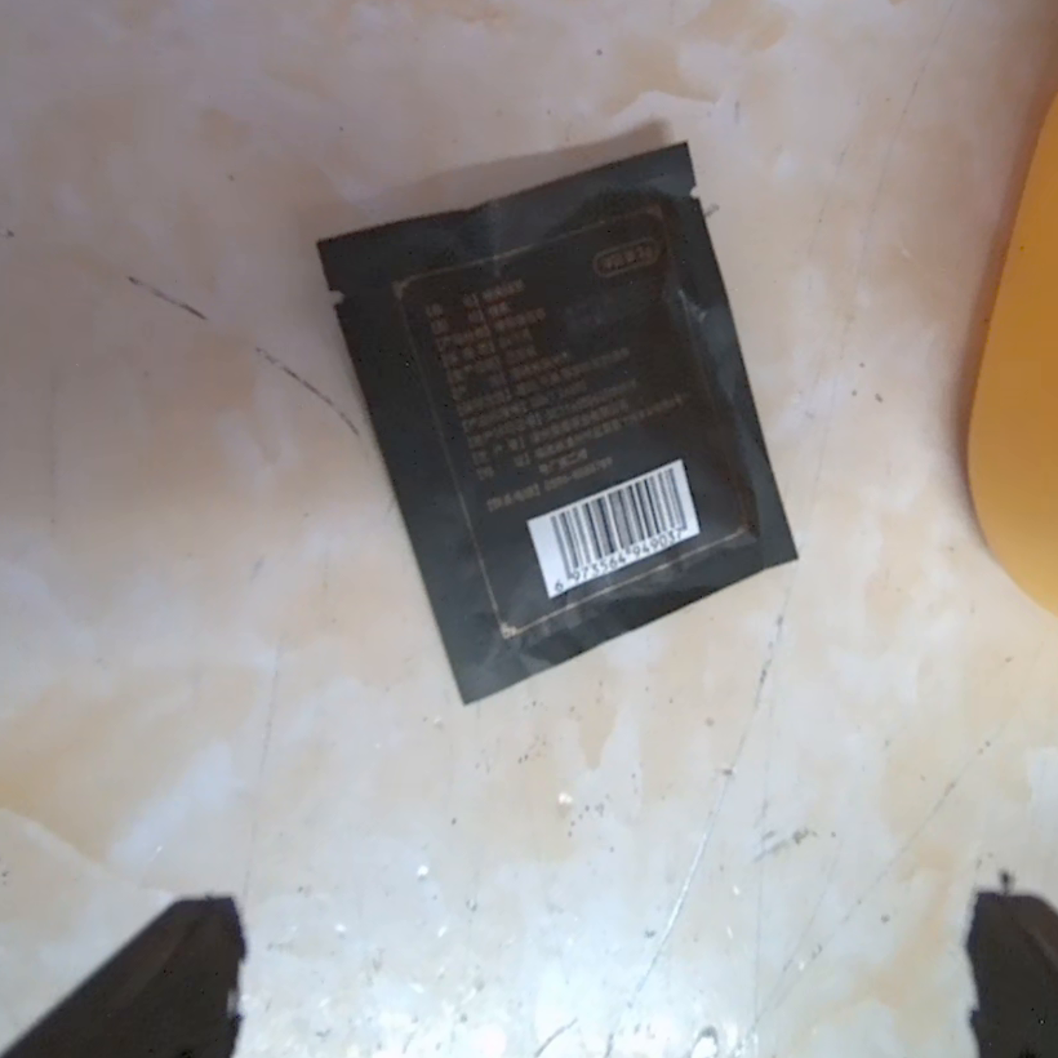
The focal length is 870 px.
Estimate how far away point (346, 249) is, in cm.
16.3
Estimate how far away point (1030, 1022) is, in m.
0.08
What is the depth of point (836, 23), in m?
0.20
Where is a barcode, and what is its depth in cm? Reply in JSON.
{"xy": [617, 528], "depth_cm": 18.0}
